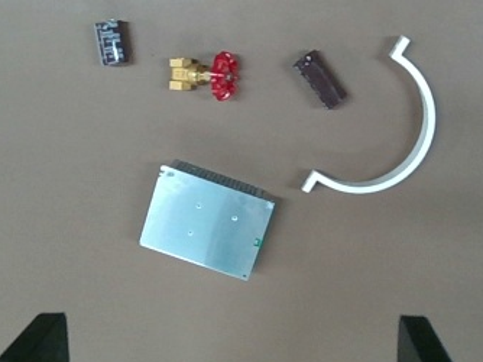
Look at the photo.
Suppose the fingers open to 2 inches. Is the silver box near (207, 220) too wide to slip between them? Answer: Yes
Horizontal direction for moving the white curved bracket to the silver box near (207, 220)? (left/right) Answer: Left
